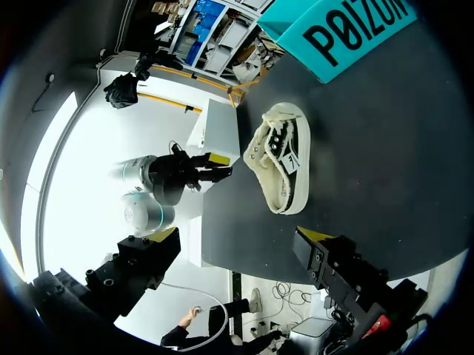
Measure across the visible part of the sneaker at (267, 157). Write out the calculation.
True size ≈ 13.5 cm
Edges: (243, 156), (309, 159)
Size in the image = √((309 − 243)² + (159 − 156)²) = 66 px
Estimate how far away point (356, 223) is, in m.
0.183
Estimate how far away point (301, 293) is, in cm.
86.7
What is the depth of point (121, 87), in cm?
101.2
